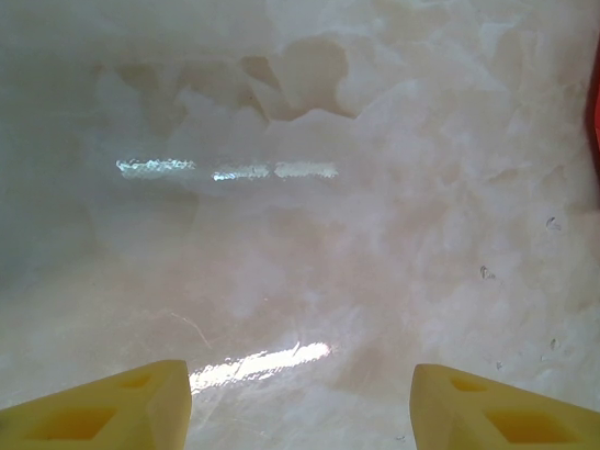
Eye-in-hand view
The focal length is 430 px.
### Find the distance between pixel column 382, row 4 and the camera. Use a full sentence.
From where the picture was taken, pixel column 382, row 4 is about 0.156 metres away.

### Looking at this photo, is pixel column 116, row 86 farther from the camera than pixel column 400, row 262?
nope

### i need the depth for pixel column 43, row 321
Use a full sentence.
The camera is separated from pixel column 43, row 321 by 0.119 metres.

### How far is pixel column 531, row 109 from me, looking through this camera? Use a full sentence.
The camera is separated from pixel column 531, row 109 by 0.205 metres.

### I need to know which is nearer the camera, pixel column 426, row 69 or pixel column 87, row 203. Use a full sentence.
Between pixel column 426, row 69 and pixel column 87, row 203, the one that comes first in depth is pixel column 87, row 203.

